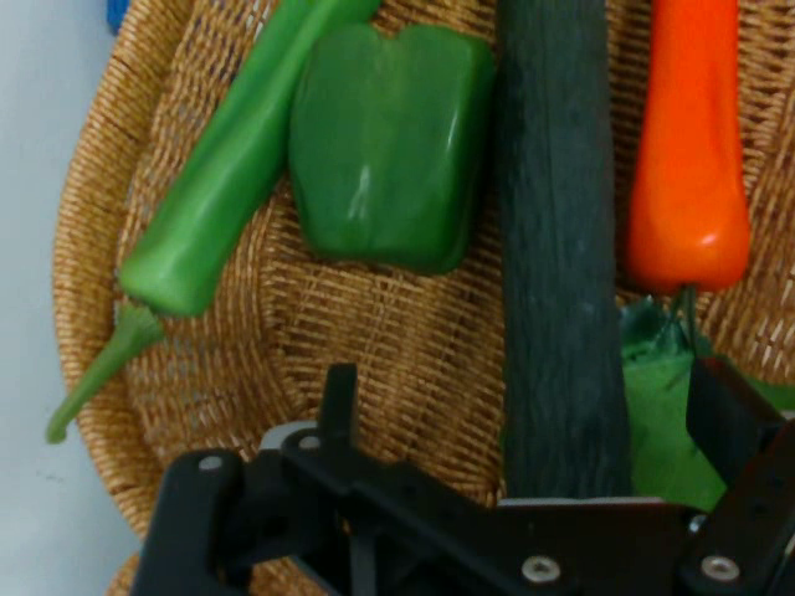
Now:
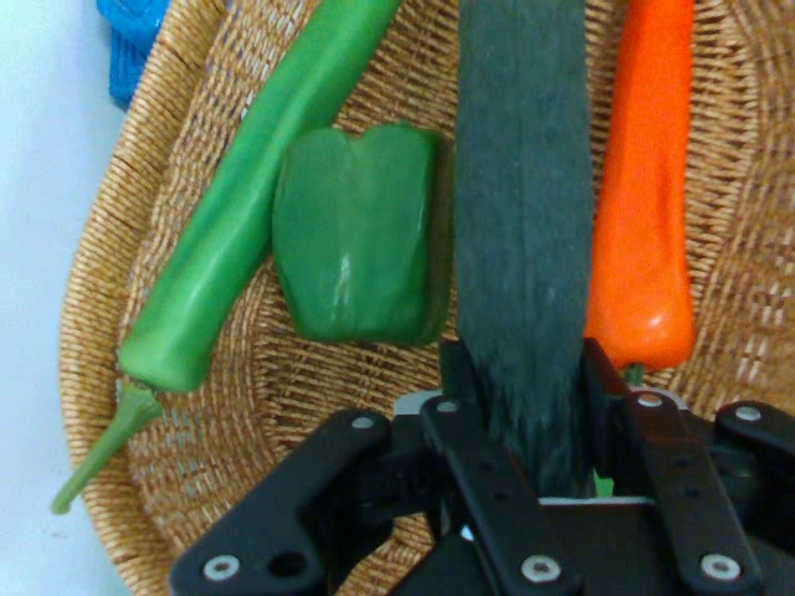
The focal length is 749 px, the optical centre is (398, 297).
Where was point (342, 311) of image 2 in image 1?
[357, 225]
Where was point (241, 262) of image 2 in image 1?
[249, 175]
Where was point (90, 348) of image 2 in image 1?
[86, 264]
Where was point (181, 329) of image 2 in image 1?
[185, 245]
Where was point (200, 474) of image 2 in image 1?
[204, 406]
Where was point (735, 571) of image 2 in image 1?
on the gripper
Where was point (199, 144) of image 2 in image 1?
[203, 51]
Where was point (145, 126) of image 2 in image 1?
[146, 25]
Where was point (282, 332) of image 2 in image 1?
[291, 257]
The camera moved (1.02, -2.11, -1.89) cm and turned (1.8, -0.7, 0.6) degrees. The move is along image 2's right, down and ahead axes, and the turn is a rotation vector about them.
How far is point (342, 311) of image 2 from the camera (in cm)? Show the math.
Match in image 1: (357, 225)
Lens distortion: small
With the camera's turn undone = (357, 225) rotated by (-1.8, 0.7, -0.6) degrees = (366, 249)
Disparity in y = 249 - 311 = -62 px
Pixels from centre = 249 - 297 = -48 px
Depth = (focal length * move down - pixels from centre * move ahead) / disparity = (749 * (-2.11) - (-48) * (-1.89)) / (-62) = (-1580.39 - 90.72) / (-62) = -1671.11 / (-62) = 27.0 cm
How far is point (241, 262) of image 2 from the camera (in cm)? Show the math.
Match in image 1: (249, 175)
Lens distortion: small
With the camera's turn undone = (249, 175) rotated by (-1.8, 0.7, -0.6) degrees = (258, 201)
Disparity in y = 201 - 262 = -61 px
Pixels from centre = 201 - 297 = -96 px
Depth = (focal length * move down - pixels from centre * move ahead) / disparity = (749 * (-2.11) - (-96) * (-1.89)) / (-61) = (-1580.39 - 181.44) / (-61) = -1761.83 / (-61) = 28.9 cm
